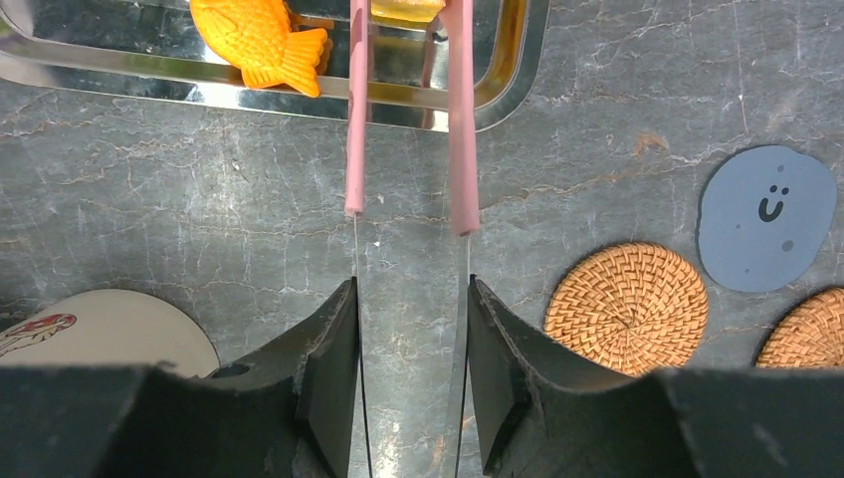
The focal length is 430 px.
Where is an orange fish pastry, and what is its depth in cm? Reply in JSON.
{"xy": [256, 40], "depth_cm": 17.8}
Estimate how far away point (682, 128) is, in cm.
22.7
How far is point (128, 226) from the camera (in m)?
0.214
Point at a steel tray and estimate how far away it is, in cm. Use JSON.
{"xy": [517, 71], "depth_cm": 20.3}
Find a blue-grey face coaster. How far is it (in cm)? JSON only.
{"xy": [766, 217], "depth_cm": 24.3}
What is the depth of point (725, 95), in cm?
22.4
